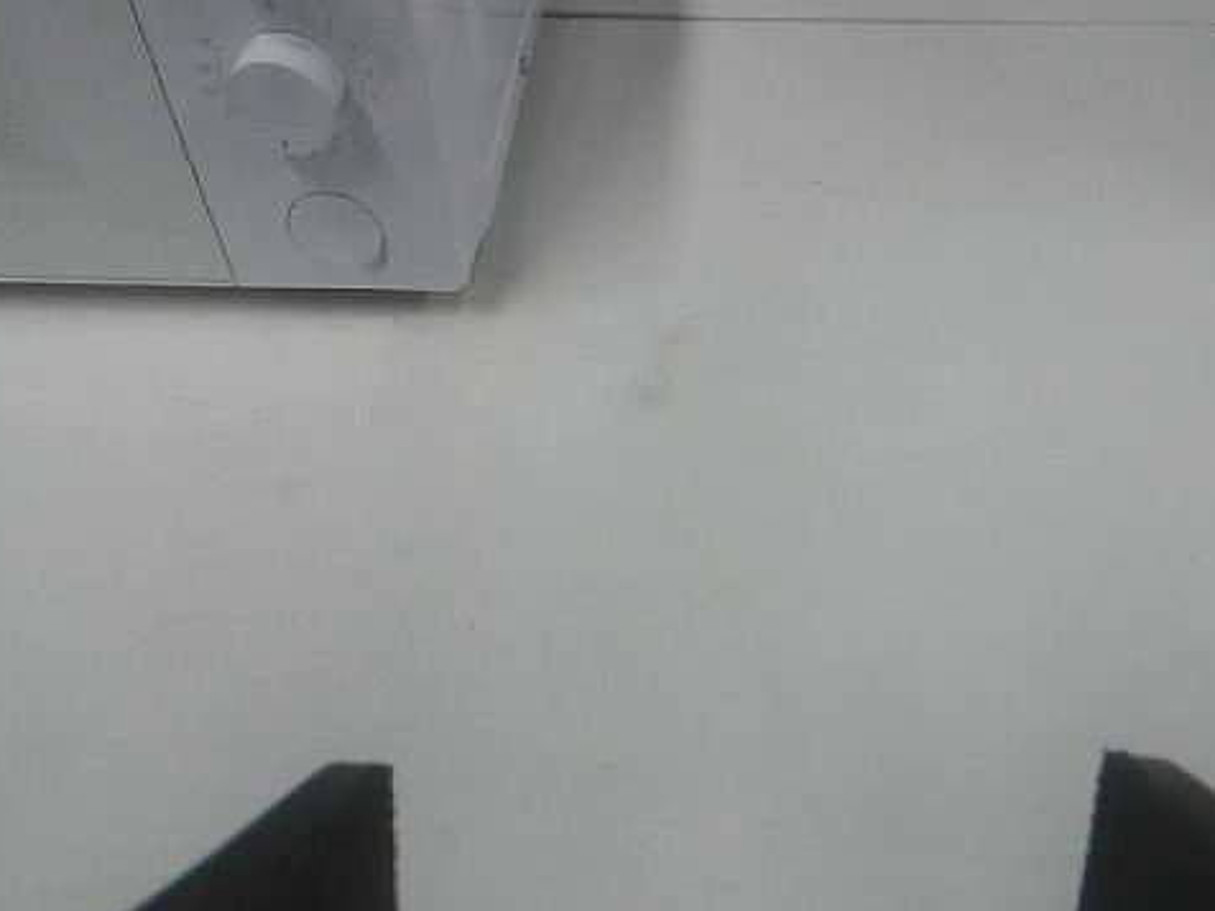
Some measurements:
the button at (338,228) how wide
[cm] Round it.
Approximately 4 centimeters.
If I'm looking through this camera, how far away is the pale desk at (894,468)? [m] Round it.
About 0.48 meters from the camera.
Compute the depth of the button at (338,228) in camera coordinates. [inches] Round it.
Somewhere near 19 inches.
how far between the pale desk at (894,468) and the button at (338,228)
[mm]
The distance is about 232 millimeters.
